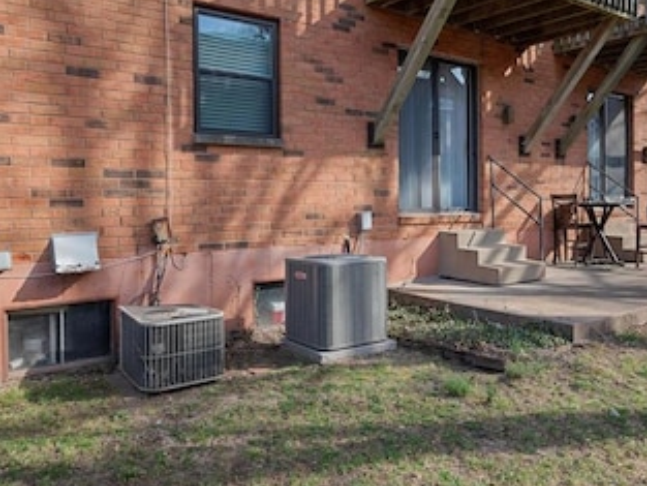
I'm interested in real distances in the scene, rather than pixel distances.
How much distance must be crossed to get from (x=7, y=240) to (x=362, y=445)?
3338mm

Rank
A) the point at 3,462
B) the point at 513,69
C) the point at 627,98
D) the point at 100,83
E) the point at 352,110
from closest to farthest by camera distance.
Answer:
the point at 3,462 → the point at 100,83 → the point at 352,110 → the point at 513,69 → the point at 627,98

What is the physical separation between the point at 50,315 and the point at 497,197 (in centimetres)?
615

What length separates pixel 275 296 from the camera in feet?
22.0

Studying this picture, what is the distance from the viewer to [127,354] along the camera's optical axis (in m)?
5.09

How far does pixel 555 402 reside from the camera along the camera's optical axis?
4.28 metres

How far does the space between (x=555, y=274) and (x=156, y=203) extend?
5.51 metres

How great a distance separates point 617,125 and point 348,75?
21.9 ft

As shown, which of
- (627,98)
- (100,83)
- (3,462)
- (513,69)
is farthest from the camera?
(627,98)

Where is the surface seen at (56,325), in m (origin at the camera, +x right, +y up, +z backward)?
(-2.29, -0.69, -5.44)

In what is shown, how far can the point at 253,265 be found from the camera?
6477mm

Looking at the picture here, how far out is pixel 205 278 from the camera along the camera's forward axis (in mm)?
6148

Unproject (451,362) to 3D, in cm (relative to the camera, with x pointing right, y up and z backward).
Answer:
(112, -102, -528)

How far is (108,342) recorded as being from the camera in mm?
5694

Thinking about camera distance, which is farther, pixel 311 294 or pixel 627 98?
pixel 627 98

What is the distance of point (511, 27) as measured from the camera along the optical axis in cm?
826

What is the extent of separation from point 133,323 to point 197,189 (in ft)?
5.57

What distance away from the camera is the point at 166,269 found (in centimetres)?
591

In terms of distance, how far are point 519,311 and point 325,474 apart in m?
3.26

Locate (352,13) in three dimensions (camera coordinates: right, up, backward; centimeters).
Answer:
(36, 278, -715)

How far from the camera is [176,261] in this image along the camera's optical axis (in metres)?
5.98

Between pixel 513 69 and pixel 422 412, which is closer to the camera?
pixel 422 412

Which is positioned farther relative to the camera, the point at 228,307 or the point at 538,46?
the point at 538,46
